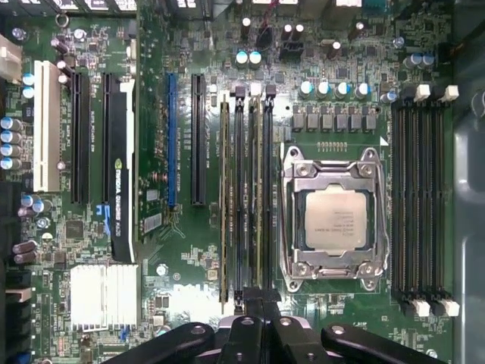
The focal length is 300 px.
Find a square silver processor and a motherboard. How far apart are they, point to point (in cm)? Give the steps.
Square silver processor: pixel (330, 201), depth: about 20.8 cm
Motherboard: pixel (192, 159), depth: about 20.9 cm
Difference in the image plane: about 10.0 cm
Depth difference = 20.9 - 20.8 = 0.1 cm
Distance = sqrt(difference in the image plane^2 + depth difference^2) = sqrt(10.0^2 + 0.1^2) = 10.0 cm
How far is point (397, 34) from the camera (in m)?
0.219
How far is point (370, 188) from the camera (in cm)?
21.0
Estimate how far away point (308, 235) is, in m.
0.208
